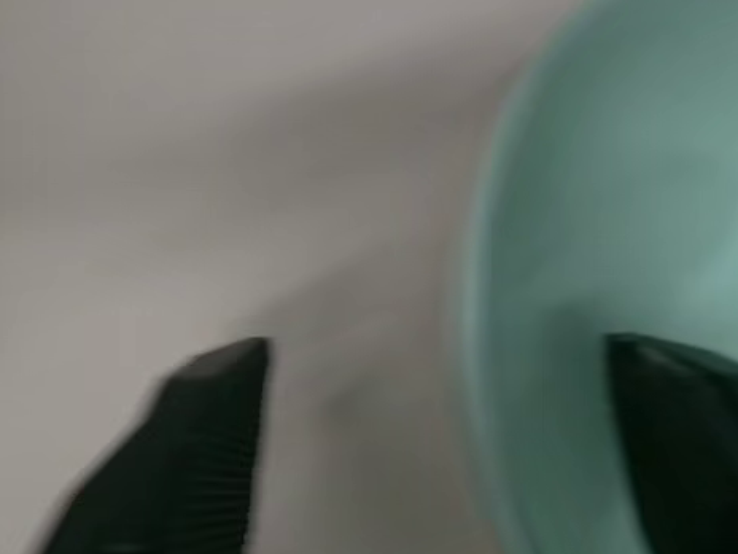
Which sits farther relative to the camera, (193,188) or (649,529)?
(193,188)

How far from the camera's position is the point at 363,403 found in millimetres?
102

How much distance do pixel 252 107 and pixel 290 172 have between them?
0.62 inches

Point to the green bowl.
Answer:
[708,179]

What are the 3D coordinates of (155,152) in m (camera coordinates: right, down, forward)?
(-0.040, -0.023, 0.119)

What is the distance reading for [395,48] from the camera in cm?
13.6

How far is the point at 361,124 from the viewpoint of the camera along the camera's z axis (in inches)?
5.06

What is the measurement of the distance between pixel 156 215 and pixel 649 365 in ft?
0.282

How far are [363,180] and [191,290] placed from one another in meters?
0.039

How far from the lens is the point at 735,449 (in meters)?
0.066

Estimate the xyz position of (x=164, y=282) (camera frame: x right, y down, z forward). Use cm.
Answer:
(-3.6, 0.1, 11.2)

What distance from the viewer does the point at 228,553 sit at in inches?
3.01

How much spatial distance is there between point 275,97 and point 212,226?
31 mm

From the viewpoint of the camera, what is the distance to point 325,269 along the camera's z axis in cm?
11.7

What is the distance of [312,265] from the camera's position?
0.117 metres

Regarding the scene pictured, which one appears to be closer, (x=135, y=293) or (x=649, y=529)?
(x=649, y=529)

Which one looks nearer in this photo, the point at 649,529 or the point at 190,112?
the point at 649,529

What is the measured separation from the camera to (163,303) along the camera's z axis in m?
0.110
